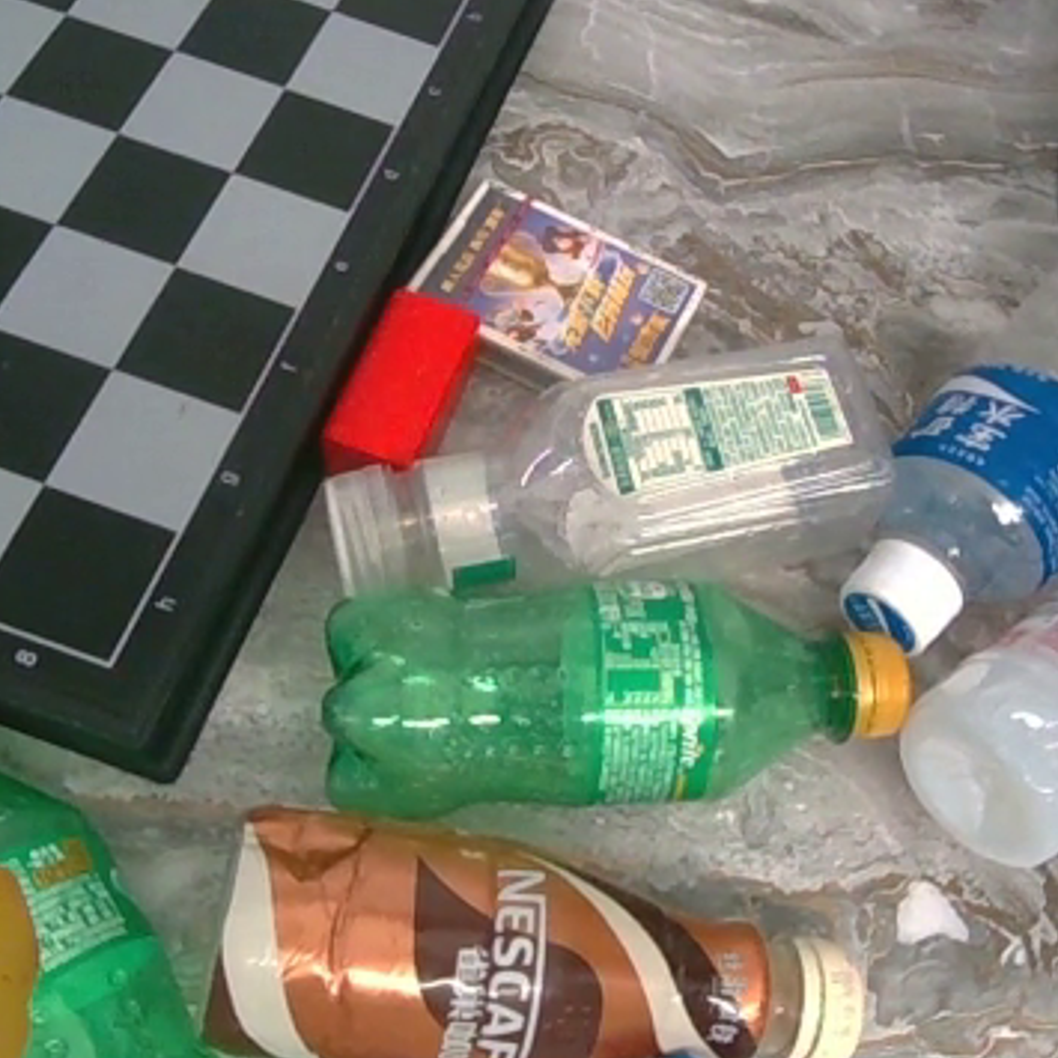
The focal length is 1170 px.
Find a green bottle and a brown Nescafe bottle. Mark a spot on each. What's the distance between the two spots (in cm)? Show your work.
Green bottle: at (582, 680), depth ~ 29.7 cm
Brown Nescafe bottle: at (493, 952), depth ~ 26.9 cm
Gap across the image ~ 6.2 cm
Depth gap = 29.7 - 26.9 = 2.8 cm
Total distance = sqrt(gap across the image**2 + depth gap**2) = sqrt(6.2**2 + 2.8**2) = 6.8 cm
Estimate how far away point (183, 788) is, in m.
0.330
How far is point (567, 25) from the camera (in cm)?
47.9
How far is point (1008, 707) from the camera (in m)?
0.308
